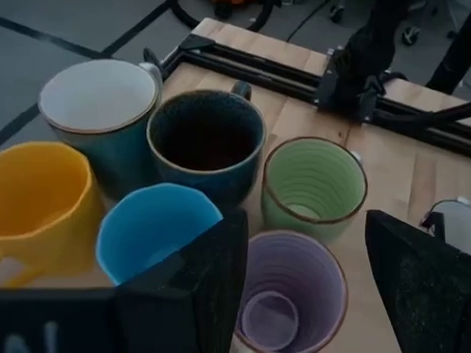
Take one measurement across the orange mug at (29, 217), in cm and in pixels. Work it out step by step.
True size ≈ 11.0 cm
Opposite edges: (21, 144), (36, 277)
Apparent size = √((36 − 21)² + (277 − 144)²) = 134 px
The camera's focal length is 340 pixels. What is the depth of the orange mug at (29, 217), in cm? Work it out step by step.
Distance = focal length × true size / apparent size = 340 × 11.0 / 134 = 27.9 cm
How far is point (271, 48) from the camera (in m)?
0.814
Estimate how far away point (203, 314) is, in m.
0.064
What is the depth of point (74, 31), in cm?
215.1
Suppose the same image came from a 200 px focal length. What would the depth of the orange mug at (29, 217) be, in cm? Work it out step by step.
Distance = focal length × true size / apparent size = 200 × 11.0 / 134 = 16.4 cm
